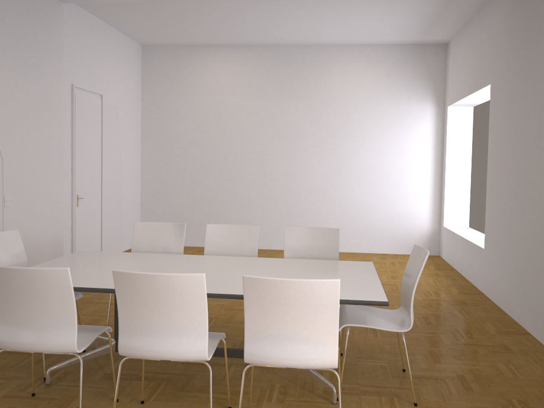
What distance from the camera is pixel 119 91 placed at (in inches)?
324

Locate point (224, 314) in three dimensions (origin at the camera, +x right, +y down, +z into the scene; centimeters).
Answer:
(-47, 107, 513)

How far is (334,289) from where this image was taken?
2.51 meters

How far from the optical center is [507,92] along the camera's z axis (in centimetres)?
540

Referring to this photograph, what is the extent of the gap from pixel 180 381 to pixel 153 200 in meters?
6.01

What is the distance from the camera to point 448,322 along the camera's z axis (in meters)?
4.98

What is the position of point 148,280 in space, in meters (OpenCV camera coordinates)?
(-0.61, 0.38, 2.58)

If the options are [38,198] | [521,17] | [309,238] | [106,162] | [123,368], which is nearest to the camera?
[123,368]

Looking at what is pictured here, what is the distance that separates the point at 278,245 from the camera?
9.03 metres

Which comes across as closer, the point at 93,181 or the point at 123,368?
the point at 123,368

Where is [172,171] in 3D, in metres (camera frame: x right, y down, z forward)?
(-1.75, -0.57, 9.17)

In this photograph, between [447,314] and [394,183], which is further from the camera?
[394,183]

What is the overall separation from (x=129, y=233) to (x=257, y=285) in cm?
672

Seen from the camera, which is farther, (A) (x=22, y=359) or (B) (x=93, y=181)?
(B) (x=93, y=181)

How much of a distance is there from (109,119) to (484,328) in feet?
19.4

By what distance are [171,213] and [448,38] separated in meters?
5.44

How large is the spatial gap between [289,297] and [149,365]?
1.77 m

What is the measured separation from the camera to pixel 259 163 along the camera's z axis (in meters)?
8.97

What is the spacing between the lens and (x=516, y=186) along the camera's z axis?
5.09 metres

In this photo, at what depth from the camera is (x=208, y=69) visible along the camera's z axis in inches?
353

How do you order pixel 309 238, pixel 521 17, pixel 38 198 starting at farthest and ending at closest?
1. pixel 38 198
2. pixel 521 17
3. pixel 309 238

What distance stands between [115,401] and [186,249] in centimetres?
613

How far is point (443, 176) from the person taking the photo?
8574mm
